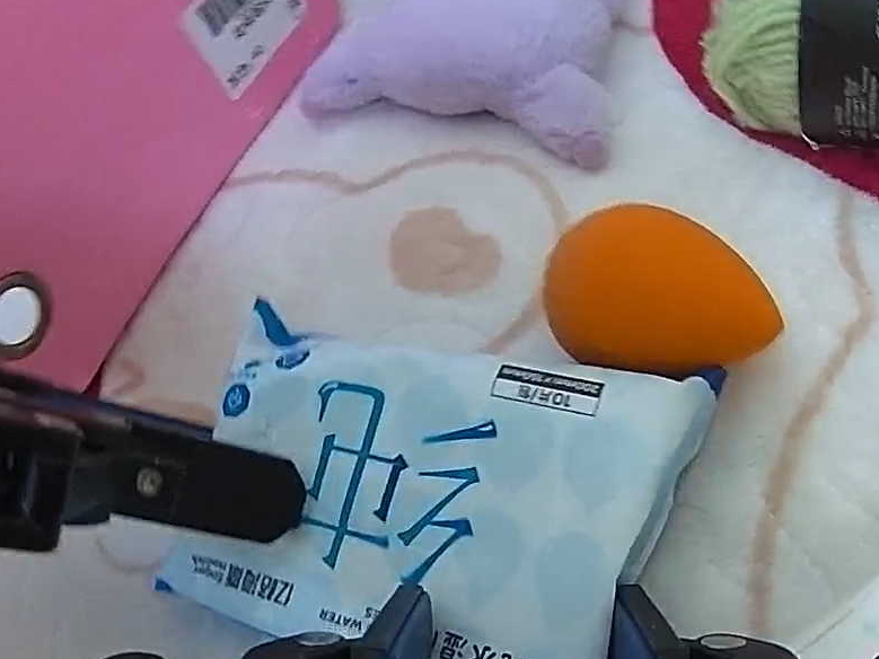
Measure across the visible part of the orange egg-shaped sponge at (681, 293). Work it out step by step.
Physical size ≈ 4.9 cm
Edges: (545, 273), (779, 309)
Size in the image = √((779 − 545)² + (309 − 273)²) = 237 px
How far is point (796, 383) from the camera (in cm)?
18.2
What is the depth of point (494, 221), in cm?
22.8
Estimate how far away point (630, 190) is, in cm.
22.1
